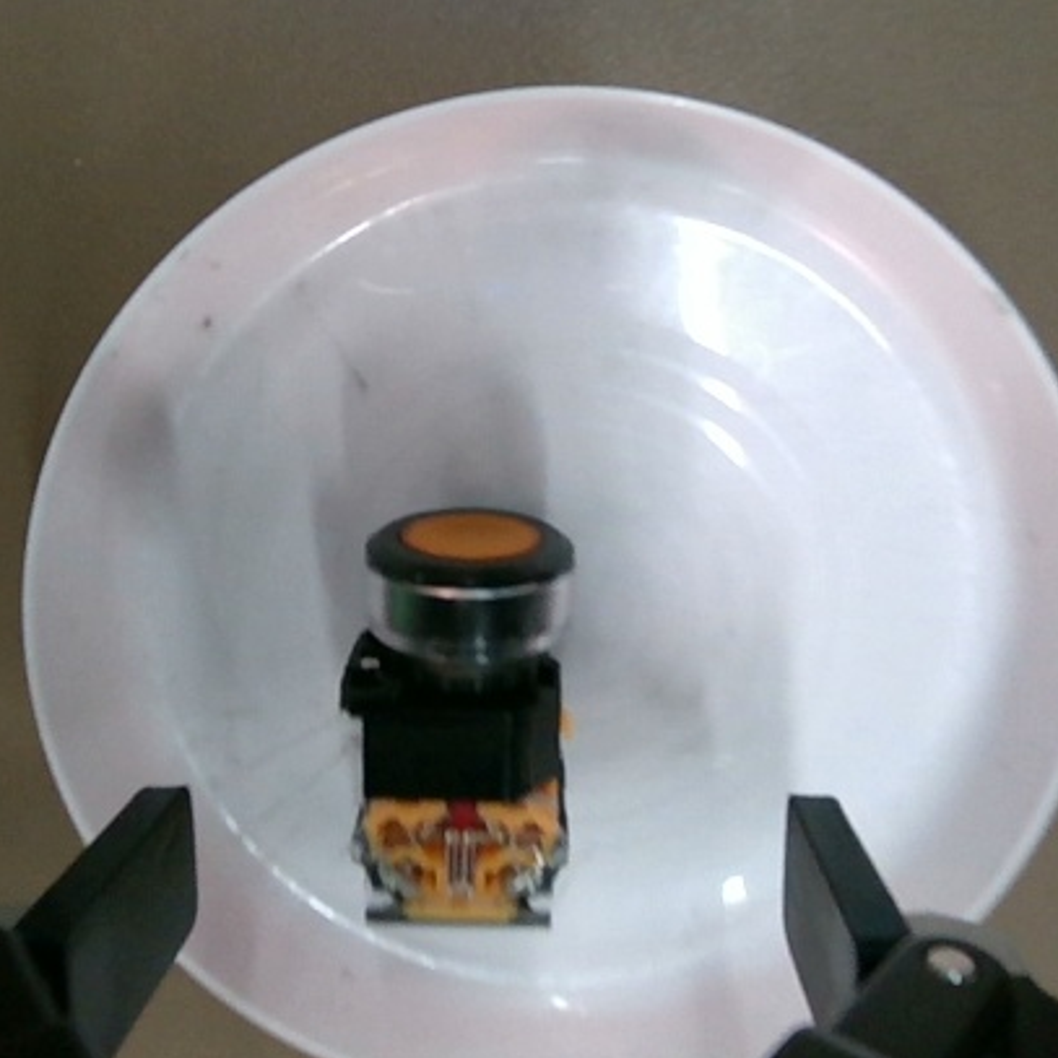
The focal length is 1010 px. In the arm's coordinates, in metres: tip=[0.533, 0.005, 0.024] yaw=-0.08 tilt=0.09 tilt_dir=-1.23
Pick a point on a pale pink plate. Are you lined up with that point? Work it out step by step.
Pale pink plate: at (898, 344)
Going straight down, the gripper lands at: (499, 820)
Gap right in the picture: about 0.068 m
Gap up in the picture: about 0.075 m
Picture right, in the arm's axes = (cos(yaw), sin(yaw)) = (cos(-0.08), sin(-0.08)) = (0.997, -0.080)
Picture up, in the arm's axes = (-sin(yaw), cos(yaw)) = (0.080, 0.997)
Move = gap right * picture right + gap up * picture up = 0.068 * (0.997, -0.080) + 0.075 * (0.080, 0.997) = (0.074, 0.069) m
Target = tip + move = (0.533, 0.005) + (0.074, 0.069) = (0.607, 0.074) m
Length of the move = sqrt(0.074^2 + 0.069^2) = 0.101 m
Lined up (within 0.02 m)? 0.101 >= 0.02, so no
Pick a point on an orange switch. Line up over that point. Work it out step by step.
Orange switch: at (466, 700)
Going straight down, the gripper lands at: (499, 820)
Gap right in the picture: about -0.005 m
Gap up in the picture: about 0.021 m
Picture right, in the arm's axes = (cos(yaw), sin(yaw)) = (cos(-0.08), sin(-0.08)) = (0.997, -0.080)
Picture up, in the arm's axes = (-sin(yaw), cos(yaw)) = (0.080, 0.997)
Move = gap right * picture right + gap up * picture up = -0.005 * (0.997, -0.080) + 0.021 * (0.080, 0.997) = (-0.003, 0.021) m
Target = tip + move = (0.533, 0.005) + (-0.003, 0.021) = (0.530, 0.026) m
Length of the move = sqrt((-0.003)^2 + 0.021^2) = 0.021 m
Lined up before the move (within 0.02 m)? 0.021 >= 0.02, so no
